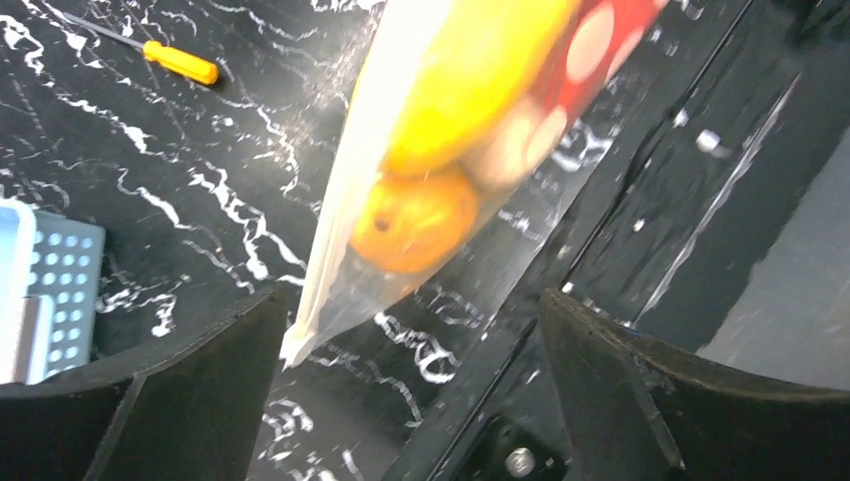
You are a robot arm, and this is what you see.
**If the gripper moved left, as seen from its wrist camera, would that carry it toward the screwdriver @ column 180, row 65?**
Yes

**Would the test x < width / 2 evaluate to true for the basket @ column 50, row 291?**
Yes

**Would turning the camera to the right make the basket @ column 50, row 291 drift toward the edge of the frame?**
Yes

